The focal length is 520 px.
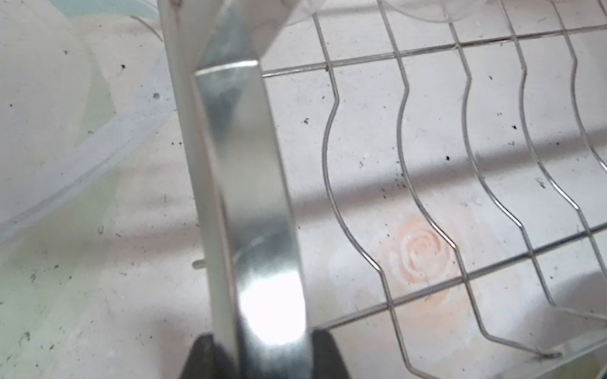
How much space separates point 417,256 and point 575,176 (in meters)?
0.115

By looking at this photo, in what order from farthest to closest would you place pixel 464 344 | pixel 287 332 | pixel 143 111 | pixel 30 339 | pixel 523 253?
pixel 523 253 → pixel 464 344 → pixel 143 111 → pixel 30 339 → pixel 287 332

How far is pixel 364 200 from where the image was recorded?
25.5 centimetres

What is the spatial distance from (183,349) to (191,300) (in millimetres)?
17

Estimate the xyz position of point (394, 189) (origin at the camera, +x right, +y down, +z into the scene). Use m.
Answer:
(0.043, -0.002, 0.262)

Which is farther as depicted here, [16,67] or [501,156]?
[501,156]

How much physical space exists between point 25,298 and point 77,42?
0.100 metres

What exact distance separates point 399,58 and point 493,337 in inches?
5.17

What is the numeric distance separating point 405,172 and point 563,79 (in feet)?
0.435

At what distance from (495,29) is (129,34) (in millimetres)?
213

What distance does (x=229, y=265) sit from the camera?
2.95 inches

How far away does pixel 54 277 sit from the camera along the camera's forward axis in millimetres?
202

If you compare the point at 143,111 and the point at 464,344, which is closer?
the point at 143,111

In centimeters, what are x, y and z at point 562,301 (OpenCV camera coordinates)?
(12.7, 4.8, 28.7)

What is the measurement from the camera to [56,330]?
0.199 metres

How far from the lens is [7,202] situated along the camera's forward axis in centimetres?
19.9

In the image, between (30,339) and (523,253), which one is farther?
(523,253)

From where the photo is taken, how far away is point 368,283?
0.815ft

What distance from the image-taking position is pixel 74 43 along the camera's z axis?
0.718ft

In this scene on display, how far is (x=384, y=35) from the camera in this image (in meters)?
0.279

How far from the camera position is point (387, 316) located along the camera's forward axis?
0.817 ft

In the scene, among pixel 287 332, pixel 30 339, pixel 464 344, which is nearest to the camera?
pixel 287 332

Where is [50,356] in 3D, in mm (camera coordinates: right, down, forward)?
(-92, 54, 197)
